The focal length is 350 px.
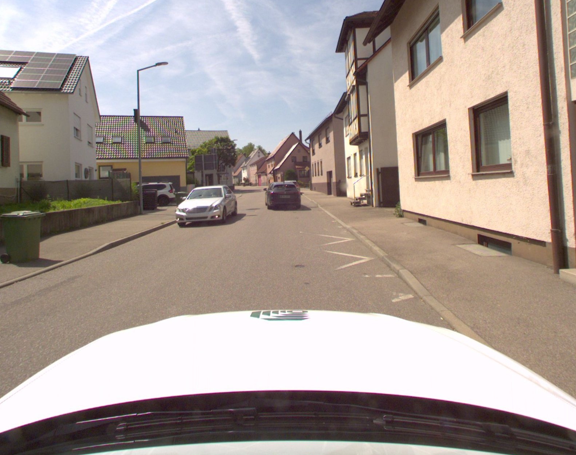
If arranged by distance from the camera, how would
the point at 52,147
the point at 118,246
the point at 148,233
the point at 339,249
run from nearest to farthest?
the point at 339,249
the point at 118,246
the point at 148,233
the point at 52,147

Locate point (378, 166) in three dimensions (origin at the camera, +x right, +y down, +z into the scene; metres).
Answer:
(4.25, -2.91, 16.62)

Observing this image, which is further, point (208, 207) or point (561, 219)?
point (208, 207)

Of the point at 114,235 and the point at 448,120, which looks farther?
the point at 114,235

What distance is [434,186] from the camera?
30.6ft

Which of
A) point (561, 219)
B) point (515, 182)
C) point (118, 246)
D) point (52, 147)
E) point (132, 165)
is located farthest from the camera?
point (132, 165)

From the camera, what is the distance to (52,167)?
18.5 metres

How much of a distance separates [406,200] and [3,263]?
11.0 metres

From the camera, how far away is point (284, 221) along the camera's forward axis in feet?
43.8

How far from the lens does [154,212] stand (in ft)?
63.1

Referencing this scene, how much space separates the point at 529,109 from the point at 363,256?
3.61m

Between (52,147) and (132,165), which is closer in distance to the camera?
(52,147)

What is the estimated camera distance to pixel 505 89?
575cm

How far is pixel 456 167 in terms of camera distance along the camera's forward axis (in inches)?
311

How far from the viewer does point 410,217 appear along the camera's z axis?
11.7 m

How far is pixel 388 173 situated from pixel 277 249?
10438 millimetres

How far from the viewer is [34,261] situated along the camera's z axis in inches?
300

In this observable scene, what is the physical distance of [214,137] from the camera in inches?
2190

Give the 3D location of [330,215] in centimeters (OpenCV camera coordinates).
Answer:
(175, -53, 1495)

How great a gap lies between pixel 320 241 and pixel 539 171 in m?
4.75

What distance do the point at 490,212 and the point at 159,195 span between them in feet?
69.6

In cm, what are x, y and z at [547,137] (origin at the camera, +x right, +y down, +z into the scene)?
(353, -122, 483)

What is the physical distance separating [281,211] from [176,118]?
2409 cm
